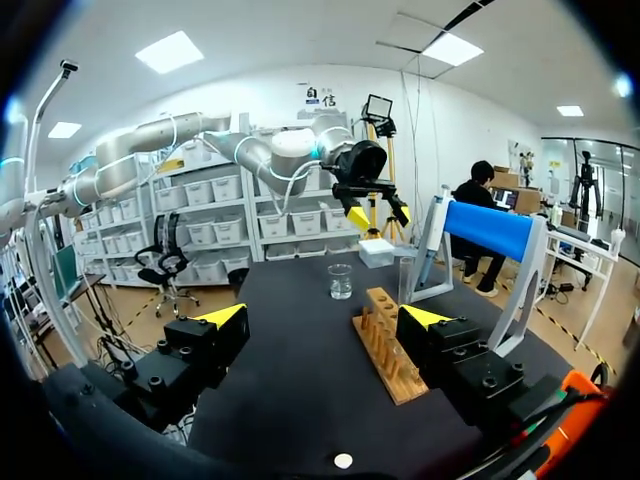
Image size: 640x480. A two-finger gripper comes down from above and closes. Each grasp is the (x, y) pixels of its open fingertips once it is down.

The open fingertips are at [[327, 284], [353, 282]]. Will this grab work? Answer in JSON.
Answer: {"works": true}

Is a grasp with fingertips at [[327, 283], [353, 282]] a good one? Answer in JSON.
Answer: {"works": true}

